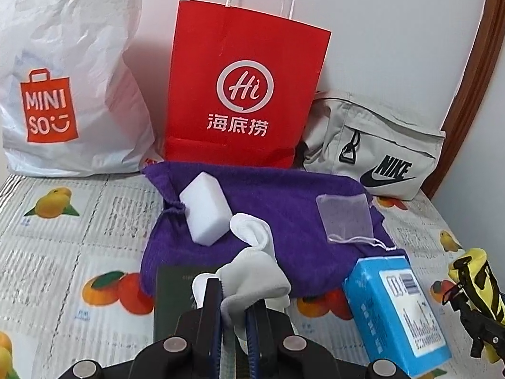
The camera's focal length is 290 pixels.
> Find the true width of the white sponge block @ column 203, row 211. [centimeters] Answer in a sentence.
Edge to edge, the white sponge block @ column 203, row 211 spans 5.6 cm.
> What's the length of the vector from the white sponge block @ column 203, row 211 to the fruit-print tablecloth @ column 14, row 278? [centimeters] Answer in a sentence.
The white sponge block @ column 203, row 211 and the fruit-print tablecloth @ column 14, row 278 are 24.9 cm apart.
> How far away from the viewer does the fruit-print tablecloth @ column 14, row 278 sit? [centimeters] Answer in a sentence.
Seen from the camera, the fruit-print tablecloth @ column 14, row 278 lies at a depth of 26.5 cm.
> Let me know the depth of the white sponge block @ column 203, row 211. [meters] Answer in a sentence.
From where the picture was taken, the white sponge block @ column 203, row 211 is about 0.349 m away.
